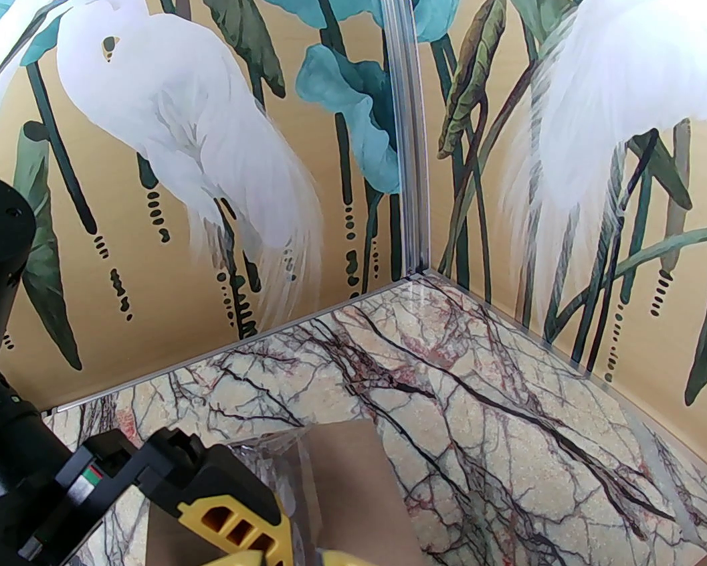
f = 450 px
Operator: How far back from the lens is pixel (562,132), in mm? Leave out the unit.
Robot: 454
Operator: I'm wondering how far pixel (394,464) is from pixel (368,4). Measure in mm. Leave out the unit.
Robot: 617
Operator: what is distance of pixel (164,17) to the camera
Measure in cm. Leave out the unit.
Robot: 44.8
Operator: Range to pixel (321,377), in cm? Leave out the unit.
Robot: 53.3
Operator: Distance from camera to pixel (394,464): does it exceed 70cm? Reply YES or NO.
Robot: NO.
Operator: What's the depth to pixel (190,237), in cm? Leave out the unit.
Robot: 58.7
